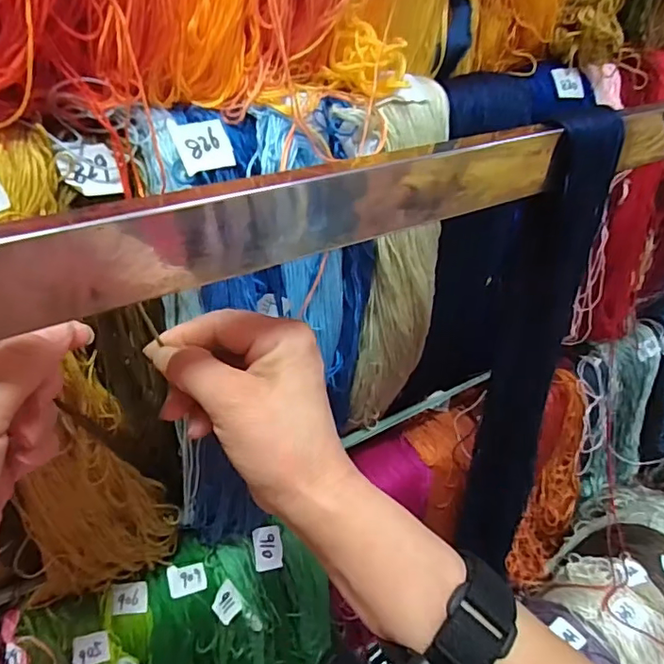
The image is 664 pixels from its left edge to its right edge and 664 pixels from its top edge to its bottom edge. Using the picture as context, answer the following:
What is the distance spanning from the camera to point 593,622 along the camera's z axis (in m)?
0.391

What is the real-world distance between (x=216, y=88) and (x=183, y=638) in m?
0.347

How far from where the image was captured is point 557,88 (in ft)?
1.161

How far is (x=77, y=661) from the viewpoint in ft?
1.069

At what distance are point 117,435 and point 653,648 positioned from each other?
400 mm

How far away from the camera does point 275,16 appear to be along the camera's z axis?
23.8cm

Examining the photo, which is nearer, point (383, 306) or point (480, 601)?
point (480, 601)

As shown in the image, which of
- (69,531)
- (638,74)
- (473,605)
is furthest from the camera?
(638,74)

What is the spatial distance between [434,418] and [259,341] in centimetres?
29.9

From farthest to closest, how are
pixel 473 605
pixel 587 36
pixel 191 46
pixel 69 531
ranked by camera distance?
1. pixel 587 36
2. pixel 69 531
3. pixel 191 46
4. pixel 473 605

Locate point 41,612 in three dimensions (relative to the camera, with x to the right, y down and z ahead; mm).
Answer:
(-185, 178, 338)

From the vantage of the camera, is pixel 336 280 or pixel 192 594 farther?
pixel 192 594

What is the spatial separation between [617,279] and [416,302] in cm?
23.0

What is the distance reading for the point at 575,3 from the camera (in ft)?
1.119

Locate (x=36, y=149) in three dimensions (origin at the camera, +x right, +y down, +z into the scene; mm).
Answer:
(-118, -73, 213)

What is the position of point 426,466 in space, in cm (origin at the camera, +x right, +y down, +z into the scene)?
(8.2, 11.6, 46.3)

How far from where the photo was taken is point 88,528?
0.941 ft

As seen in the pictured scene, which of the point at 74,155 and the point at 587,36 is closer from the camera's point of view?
the point at 74,155

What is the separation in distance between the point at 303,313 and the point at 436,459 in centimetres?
22.9

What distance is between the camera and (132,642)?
352 millimetres

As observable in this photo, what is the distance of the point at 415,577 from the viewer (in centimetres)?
21.4

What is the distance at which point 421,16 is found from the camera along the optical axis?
313mm

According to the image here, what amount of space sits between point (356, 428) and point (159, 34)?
31.9 cm
